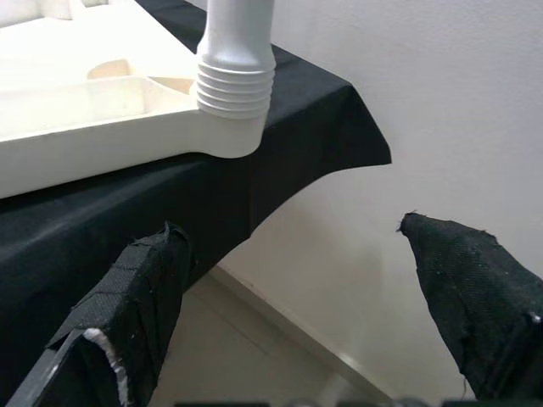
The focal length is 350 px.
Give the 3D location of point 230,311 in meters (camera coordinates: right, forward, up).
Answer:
(-0.114, 0.907, -0.279)

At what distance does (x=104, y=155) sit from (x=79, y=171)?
0.02 m

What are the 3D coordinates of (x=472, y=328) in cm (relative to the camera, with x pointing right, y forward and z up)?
(4.3, 7.4, -2.6)

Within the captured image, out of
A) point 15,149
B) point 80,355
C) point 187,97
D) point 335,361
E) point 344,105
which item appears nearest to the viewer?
point 80,355

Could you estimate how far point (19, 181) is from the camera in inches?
7.16

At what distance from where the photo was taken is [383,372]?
0.83 metres

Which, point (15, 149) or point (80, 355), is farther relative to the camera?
point (15, 149)

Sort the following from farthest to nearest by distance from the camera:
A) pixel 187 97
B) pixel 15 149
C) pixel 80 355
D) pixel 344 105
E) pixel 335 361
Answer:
pixel 335 361, pixel 344 105, pixel 187 97, pixel 15 149, pixel 80 355

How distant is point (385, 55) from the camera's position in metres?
0.44

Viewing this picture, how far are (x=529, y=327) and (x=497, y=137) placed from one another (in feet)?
1.44

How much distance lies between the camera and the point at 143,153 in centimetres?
21.4

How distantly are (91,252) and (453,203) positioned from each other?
1.550ft

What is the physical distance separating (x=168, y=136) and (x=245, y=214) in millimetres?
109

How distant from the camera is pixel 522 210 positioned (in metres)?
0.45

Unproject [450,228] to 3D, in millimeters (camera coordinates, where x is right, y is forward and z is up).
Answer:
(45, 88, -6)

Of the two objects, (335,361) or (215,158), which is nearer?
(215,158)

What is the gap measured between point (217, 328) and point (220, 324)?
0.01 metres

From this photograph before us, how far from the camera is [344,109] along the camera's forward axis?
15.14 inches

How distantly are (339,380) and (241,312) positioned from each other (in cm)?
29.8

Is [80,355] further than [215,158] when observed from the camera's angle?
No

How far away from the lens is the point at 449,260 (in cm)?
8.3

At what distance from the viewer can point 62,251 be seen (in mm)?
185

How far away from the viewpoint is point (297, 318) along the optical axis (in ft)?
2.96
